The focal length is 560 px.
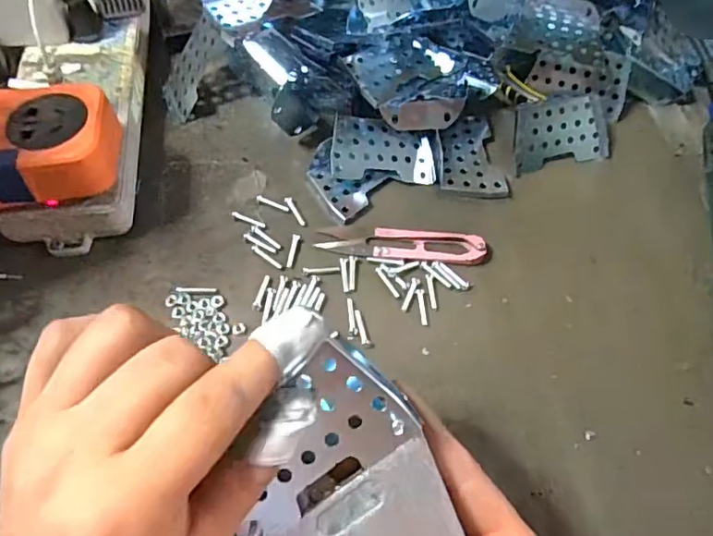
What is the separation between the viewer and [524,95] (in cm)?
41.1

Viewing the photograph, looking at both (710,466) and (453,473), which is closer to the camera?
(453,473)

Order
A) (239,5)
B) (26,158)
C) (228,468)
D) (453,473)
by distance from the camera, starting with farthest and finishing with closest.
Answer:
(239,5) > (26,158) > (453,473) > (228,468)

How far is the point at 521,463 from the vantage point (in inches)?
11.34

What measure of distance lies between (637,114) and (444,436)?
34.2 centimetres

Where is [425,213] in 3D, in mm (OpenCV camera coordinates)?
(45, -36, 368)

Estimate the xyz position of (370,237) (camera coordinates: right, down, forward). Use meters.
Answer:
(0.009, -0.019, 0.355)

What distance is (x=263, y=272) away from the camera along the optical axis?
0.34m

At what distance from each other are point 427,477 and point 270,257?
189 mm

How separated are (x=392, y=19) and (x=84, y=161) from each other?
21.9cm

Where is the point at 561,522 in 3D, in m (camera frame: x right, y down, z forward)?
(0.101, 0.125, 0.277)

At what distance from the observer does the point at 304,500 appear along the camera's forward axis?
0.635ft

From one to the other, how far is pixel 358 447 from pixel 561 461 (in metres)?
0.15

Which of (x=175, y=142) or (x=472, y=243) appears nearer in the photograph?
(x=472, y=243)

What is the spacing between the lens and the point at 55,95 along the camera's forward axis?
31.5cm

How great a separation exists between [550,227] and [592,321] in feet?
0.23

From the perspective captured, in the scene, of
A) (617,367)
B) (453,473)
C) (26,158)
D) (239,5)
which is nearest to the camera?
(453,473)

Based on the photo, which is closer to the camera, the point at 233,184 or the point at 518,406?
the point at 518,406

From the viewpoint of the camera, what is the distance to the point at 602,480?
290mm

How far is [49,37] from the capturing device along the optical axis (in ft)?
1.24

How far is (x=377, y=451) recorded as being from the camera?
19.0 cm

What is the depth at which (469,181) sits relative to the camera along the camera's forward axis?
0.38 m

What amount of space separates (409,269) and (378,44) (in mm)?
156
